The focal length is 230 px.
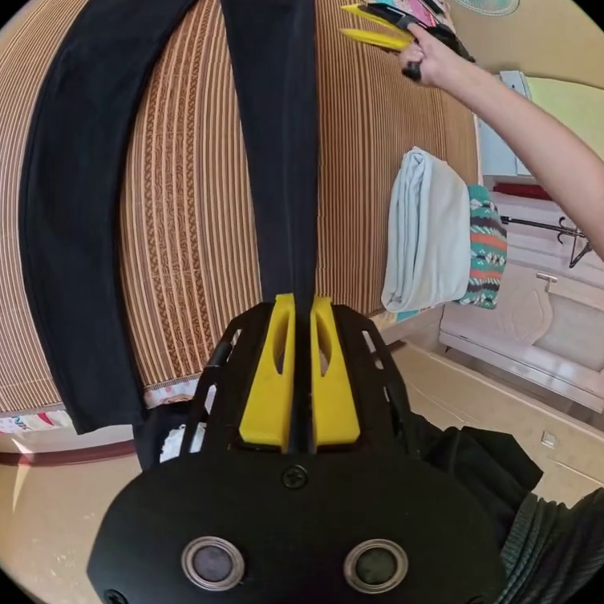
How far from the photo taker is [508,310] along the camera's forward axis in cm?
193.1

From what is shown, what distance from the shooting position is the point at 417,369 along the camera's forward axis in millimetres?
2020

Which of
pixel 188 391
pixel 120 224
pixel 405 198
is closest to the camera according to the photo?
pixel 120 224

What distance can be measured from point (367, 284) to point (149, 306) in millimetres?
420

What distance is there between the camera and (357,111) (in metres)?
0.35

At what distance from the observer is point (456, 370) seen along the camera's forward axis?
74.73 inches

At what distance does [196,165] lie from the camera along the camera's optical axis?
248 millimetres

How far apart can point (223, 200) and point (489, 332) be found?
3.25 m

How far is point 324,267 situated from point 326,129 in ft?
0.85

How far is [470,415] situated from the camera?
1.30 meters

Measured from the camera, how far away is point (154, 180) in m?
0.23

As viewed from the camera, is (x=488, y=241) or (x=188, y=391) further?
(x=488, y=241)

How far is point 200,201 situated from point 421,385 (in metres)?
2.12

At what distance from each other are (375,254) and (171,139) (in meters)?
0.44

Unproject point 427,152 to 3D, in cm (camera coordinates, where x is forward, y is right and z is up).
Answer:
(49.8, 35.8, 43.0)

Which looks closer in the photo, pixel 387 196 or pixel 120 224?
pixel 120 224

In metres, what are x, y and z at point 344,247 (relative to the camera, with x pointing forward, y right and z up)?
(0.427, 0.083, 0.106)

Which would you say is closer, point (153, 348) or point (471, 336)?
point (153, 348)

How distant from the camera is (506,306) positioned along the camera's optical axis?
6.343 feet

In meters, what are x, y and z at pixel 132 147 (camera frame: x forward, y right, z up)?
(0.195, -0.215, 0.195)

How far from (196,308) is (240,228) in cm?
13.0

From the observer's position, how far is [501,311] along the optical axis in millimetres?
2019

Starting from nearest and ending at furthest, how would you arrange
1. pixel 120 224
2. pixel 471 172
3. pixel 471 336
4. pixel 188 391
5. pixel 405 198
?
pixel 120 224 → pixel 188 391 → pixel 405 198 → pixel 471 172 → pixel 471 336
